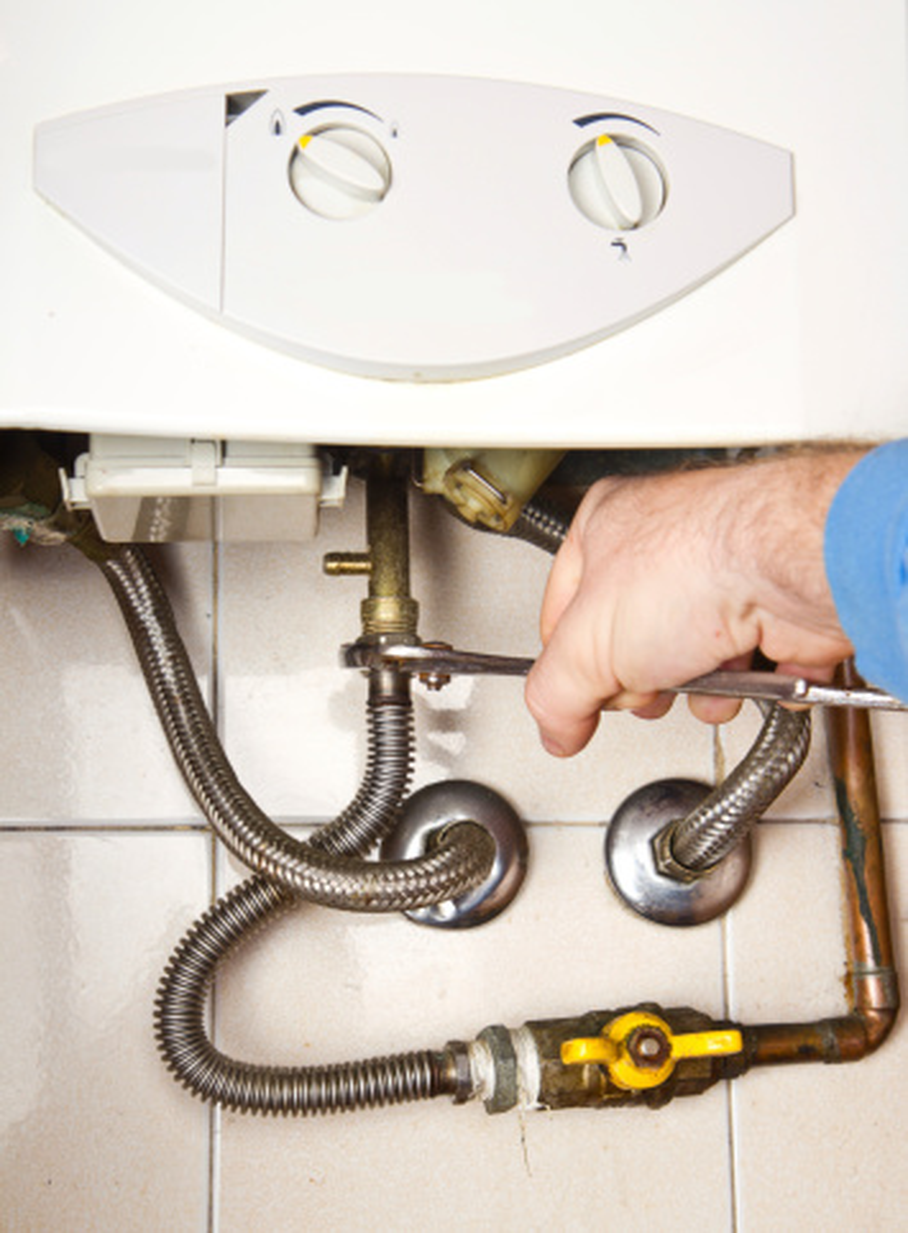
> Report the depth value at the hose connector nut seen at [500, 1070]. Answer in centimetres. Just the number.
69.3
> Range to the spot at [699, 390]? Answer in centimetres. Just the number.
56.9
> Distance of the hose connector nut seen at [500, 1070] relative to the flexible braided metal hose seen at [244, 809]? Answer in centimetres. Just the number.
14.6
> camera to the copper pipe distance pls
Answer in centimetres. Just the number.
74.7
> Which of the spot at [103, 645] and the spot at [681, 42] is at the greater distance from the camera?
spot at [103, 645]
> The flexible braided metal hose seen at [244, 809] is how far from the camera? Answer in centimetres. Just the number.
67.3
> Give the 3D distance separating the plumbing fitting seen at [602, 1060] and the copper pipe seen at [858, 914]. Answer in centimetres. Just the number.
13.8
